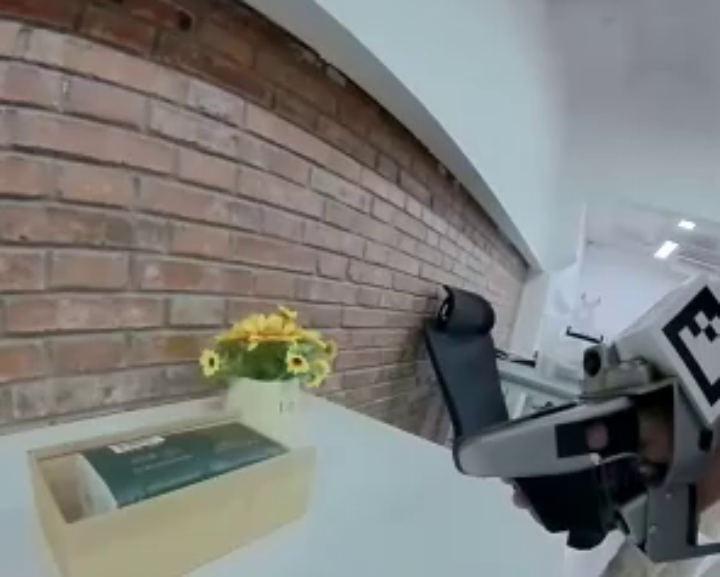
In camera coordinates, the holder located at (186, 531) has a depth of 201 millimetres.
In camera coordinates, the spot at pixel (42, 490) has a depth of 174 millimetres.
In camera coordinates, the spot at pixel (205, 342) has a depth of 611 millimetres.
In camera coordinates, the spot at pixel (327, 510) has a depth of 338 millimetres.
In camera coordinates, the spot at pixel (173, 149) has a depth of 540 millimetres.
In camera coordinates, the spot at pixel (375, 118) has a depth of 989 millimetres.
